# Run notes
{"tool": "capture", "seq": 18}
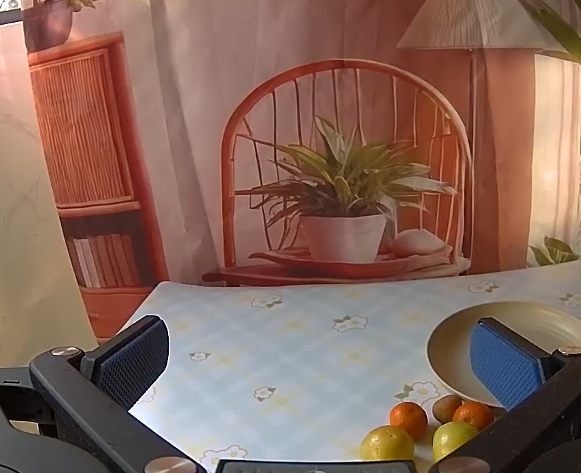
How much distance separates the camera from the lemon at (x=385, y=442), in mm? approximately 381 mm
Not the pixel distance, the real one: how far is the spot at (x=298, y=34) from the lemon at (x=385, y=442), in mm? approximately 573 mm
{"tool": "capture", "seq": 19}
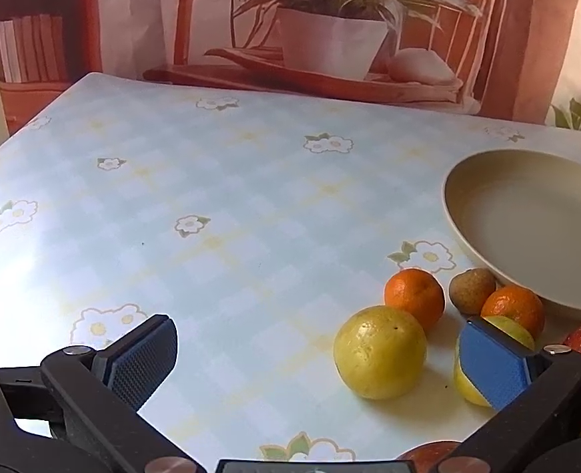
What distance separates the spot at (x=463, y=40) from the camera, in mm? approximately 578 mm
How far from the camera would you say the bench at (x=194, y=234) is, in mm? approximately 342 mm
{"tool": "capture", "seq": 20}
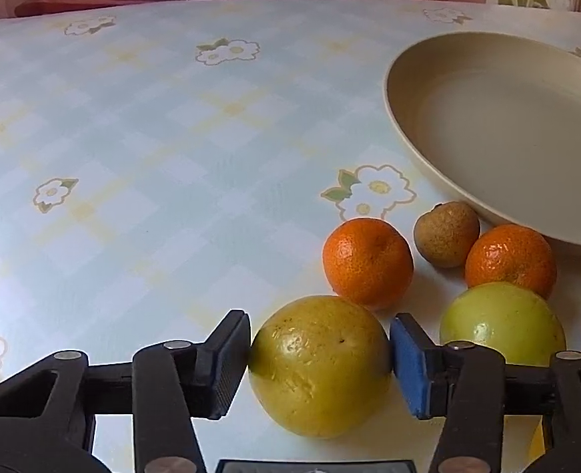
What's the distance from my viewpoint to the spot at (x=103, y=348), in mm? approximately 185 mm
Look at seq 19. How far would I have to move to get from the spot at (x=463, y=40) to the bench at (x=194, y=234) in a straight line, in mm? approximately 449 mm
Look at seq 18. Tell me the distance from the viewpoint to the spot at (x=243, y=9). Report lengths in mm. approximately 693 mm
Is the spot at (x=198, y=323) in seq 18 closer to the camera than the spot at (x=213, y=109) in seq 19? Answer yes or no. no
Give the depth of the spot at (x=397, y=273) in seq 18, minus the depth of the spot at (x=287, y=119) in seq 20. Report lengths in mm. 555 mm
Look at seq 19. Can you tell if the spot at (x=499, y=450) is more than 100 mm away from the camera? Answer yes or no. no
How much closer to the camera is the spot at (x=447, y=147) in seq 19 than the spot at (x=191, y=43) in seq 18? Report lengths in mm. 260 mm
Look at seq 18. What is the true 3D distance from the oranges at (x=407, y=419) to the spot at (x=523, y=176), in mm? approximately 519 mm
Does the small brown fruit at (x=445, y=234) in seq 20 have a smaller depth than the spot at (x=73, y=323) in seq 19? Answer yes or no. yes
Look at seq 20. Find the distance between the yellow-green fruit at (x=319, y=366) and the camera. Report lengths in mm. approximately 130 mm
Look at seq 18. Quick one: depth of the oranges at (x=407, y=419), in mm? approximately 420 mm
